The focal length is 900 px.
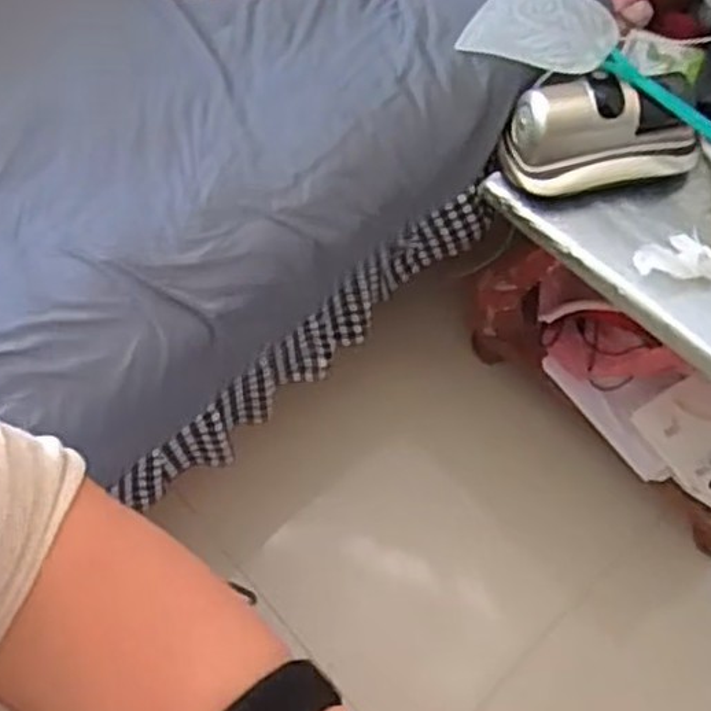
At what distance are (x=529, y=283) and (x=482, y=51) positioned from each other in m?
0.352

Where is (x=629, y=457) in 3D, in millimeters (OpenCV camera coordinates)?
(376, 135, 1314)

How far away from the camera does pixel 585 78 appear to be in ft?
3.299

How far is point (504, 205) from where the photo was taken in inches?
42.68

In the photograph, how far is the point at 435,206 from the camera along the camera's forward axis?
3.622ft

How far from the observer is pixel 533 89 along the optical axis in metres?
1.019

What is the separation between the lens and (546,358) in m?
1.362

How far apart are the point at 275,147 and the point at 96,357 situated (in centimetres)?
31.9

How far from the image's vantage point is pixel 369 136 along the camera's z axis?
3.183ft

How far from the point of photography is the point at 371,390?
165.0cm

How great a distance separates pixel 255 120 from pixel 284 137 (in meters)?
0.056

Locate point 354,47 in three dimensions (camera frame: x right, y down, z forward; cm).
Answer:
(-0.2, -37.7, 106.4)

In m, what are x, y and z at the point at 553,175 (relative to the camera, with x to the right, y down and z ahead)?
(0.224, -0.211, 1.037)

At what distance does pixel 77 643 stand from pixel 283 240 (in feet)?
2.303

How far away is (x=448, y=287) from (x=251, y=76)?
523 millimetres

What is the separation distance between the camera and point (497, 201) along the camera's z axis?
1075 mm

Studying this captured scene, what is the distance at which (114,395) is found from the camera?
0.948m
